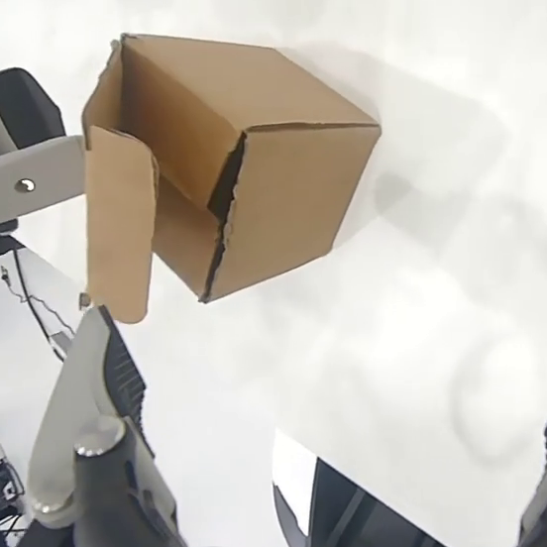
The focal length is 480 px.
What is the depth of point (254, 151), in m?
0.16
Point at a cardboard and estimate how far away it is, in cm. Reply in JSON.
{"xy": [226, 164], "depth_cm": 16.4}
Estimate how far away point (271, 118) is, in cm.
17.1
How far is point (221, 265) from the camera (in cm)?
18.7
